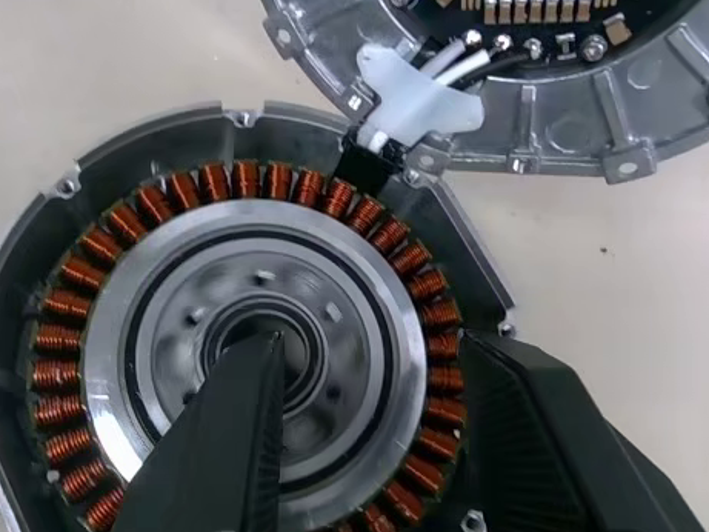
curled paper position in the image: not in view
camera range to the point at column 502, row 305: 112 millimetres
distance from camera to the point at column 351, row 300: 108 millimetres
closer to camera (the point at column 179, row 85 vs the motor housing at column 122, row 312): the motor housing at column 122, row 312
